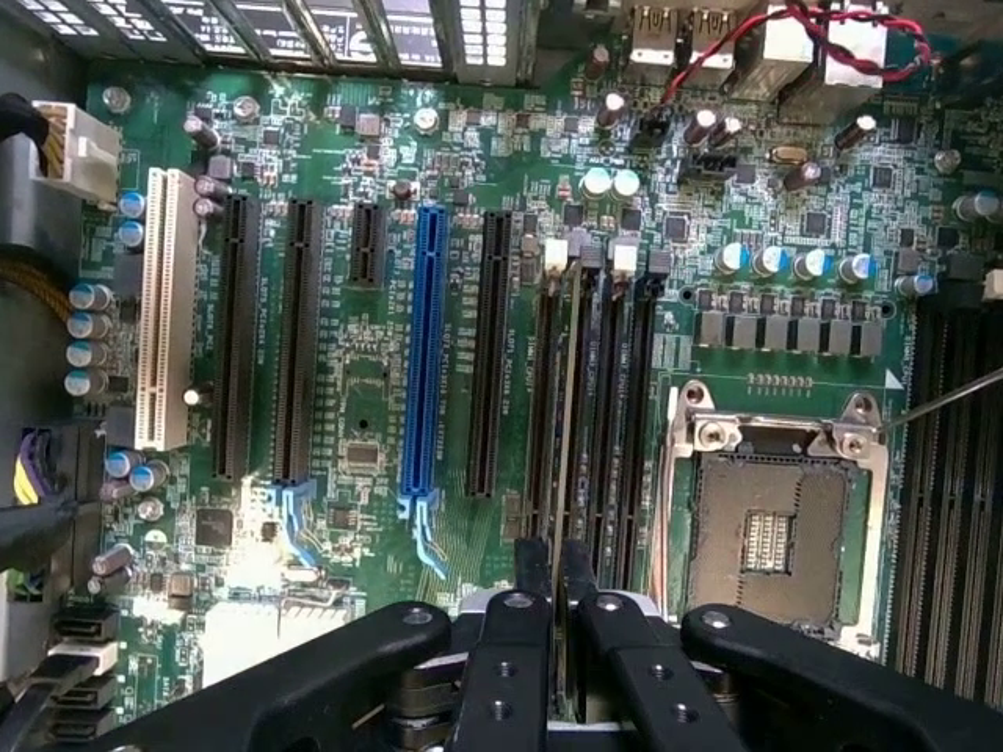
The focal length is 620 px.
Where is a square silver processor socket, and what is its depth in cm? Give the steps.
Pixel: (771, 525)
Edges: (667, 503), (881, 522)
Apparent size = √((881 - 667)² + (522 - 503)²) = 215 px
True size ≈ 7.2 cm
Depth = focal length × true size / apparent size = 620 × 7.2 / 215 = 20.8 cm
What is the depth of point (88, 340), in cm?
19.1
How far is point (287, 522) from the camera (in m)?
0.188
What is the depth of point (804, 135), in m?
0.199
